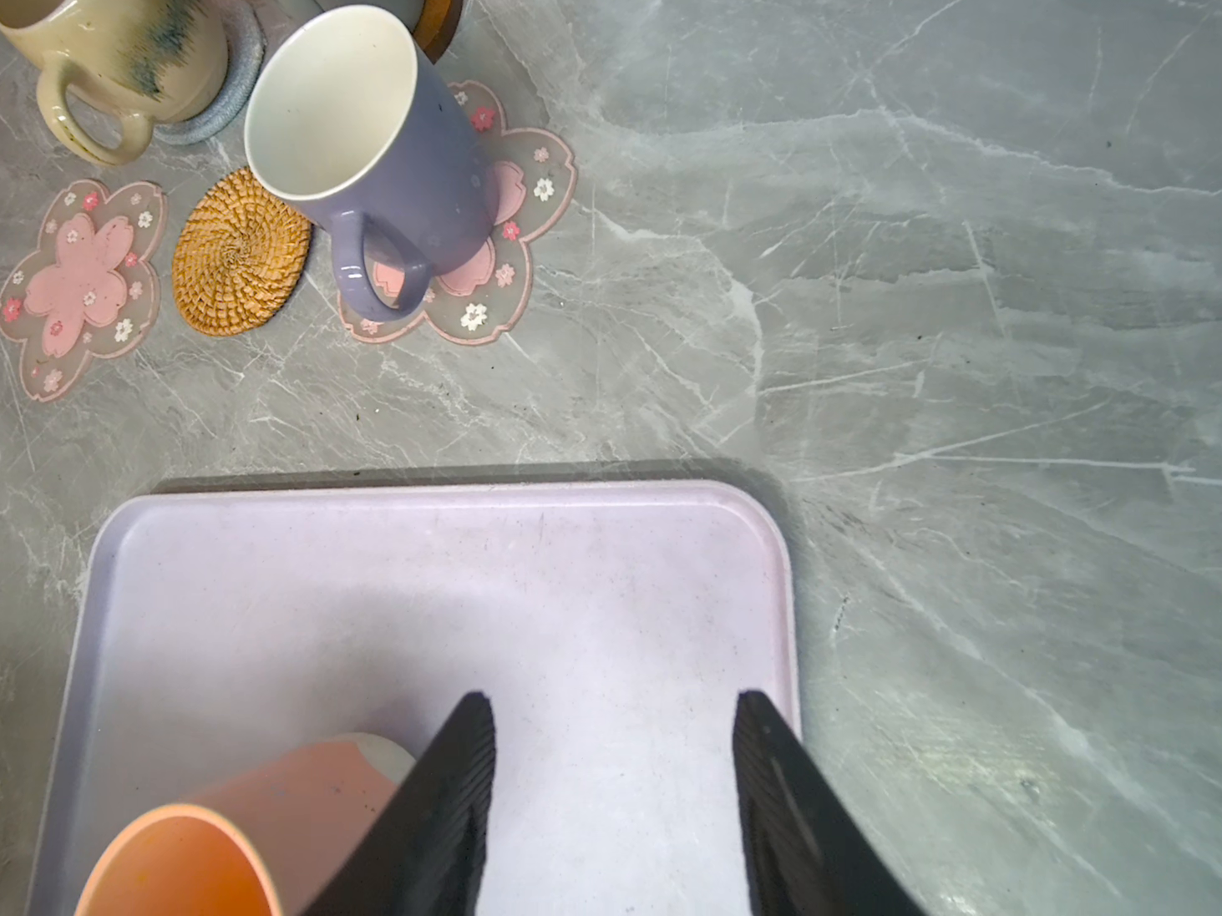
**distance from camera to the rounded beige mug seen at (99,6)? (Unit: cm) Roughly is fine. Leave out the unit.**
30

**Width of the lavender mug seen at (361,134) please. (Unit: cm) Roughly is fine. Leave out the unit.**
8

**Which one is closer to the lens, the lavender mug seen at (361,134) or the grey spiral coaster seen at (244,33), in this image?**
lavender mug

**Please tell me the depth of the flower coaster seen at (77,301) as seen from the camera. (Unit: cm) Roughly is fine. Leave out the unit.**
39

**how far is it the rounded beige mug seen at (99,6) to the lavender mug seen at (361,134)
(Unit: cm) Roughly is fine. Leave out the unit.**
17

